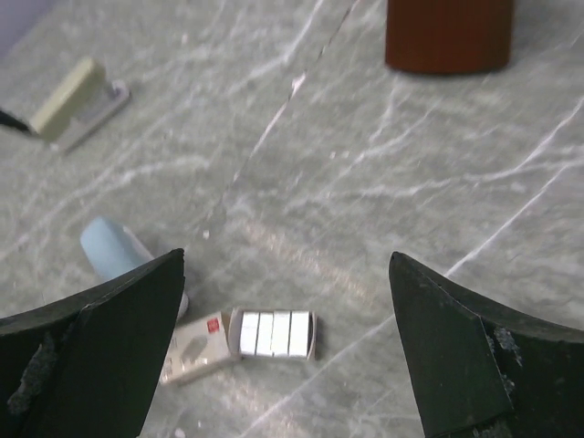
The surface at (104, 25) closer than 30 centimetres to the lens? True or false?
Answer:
false
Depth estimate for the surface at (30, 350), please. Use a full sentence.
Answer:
Seen from the camera, the surface at (30, 350) lies at a depth of 6.5 centimetres.
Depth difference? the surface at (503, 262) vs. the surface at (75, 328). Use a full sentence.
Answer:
The depth of the surface at (503, 262) exceeds that of the surface at (75, 328) by 14.1 centimetres.
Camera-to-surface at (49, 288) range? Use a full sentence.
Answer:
From where the picture was taken, the surface at (49, 288) is about 32.7 centimetres away.
